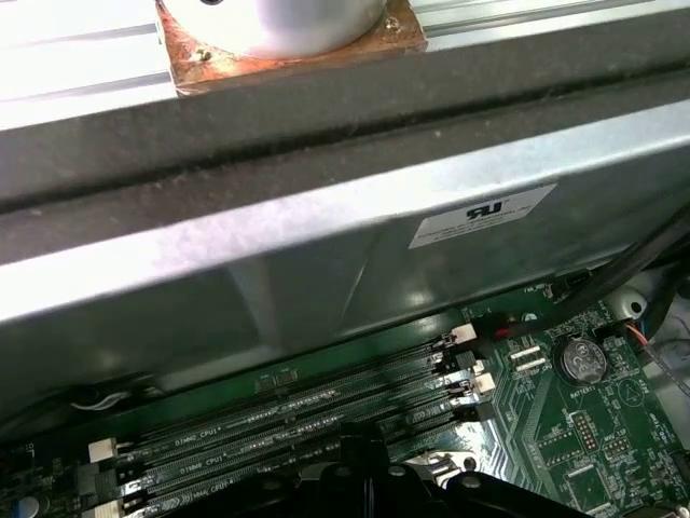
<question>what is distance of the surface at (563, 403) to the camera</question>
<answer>187 millimeters</answer>
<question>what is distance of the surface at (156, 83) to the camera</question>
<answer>249 millimeters</answer>
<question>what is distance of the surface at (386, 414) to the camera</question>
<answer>177 millimeters</answer>
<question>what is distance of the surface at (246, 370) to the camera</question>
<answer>179 millimeters</answer>
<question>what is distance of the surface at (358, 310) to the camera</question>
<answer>145 millimeters</answer>
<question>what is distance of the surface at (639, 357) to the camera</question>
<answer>211 millimeters</answer>
